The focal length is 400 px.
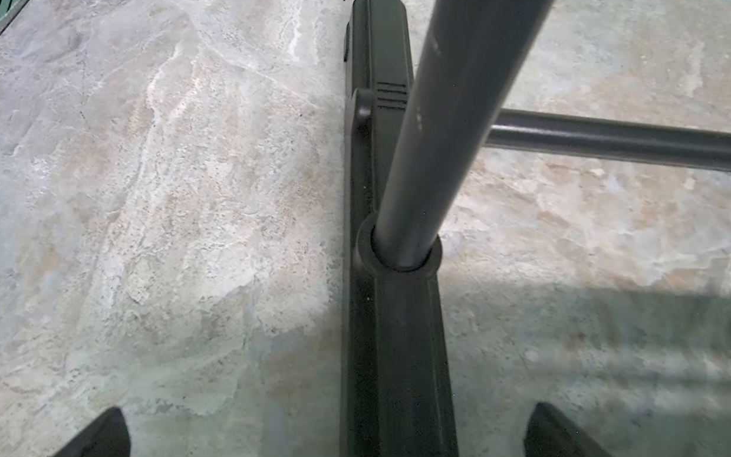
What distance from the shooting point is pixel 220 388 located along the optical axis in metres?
0.160

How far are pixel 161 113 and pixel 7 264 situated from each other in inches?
4.18

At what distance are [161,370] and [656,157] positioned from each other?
0.275m

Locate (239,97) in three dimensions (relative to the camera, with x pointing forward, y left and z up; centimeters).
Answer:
(23.9, 8.0, 7.8)

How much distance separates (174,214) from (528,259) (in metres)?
0.179

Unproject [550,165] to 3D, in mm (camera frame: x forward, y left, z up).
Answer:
(241, -106, 36)

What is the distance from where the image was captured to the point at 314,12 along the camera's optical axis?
0.957 ft

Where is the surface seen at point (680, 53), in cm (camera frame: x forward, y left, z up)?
(31.7, -23.7, 12.6)

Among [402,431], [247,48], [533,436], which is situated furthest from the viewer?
[247,48]

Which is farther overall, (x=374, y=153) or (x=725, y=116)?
(x=725, y=116)

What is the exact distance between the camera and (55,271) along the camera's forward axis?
0.562 ft

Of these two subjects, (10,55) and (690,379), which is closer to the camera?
(690,379)

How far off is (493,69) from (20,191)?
23.1 cm

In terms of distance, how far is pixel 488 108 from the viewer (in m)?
0.089

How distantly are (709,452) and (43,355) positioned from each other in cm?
26.9

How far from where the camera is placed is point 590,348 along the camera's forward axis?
191 mm

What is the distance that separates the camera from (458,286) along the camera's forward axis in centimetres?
19.7

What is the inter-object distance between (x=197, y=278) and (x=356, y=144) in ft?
0.312

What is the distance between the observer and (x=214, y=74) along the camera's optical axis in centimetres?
24.6

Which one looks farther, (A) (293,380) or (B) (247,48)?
(B) (247,48)

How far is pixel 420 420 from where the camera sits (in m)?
0.128

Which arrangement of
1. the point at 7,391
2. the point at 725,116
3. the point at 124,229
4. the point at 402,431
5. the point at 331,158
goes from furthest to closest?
the point at 725,116
the point at 331,158
the point at 124,229
the point at 7,391
the point at 402,431

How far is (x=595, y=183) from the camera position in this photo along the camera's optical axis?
23.9 cm
